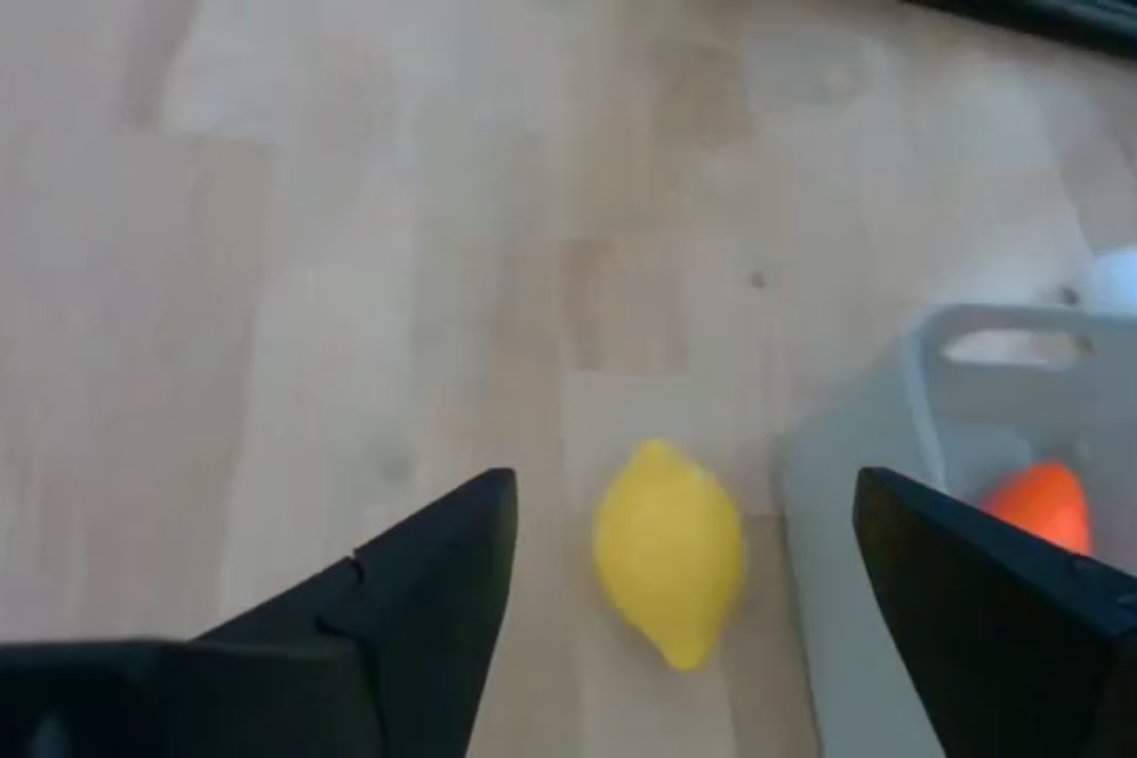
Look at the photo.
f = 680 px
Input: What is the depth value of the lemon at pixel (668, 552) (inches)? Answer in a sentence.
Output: In camera coordinates, the lemon at pixel (668, 552) has a depth of 7.0 inches.
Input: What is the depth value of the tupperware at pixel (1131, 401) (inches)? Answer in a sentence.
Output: In camera coordinates, the tupperware at pixel (1131, 401) has a depth of 9.4 inches.
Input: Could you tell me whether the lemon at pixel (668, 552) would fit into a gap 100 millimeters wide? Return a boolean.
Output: True
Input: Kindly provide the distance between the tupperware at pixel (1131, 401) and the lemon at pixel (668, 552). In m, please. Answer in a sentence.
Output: A string stretched from the tupperware at pixel (1131, 401) to the lemon at pixel (668, 552) would measure 0.182 meters.
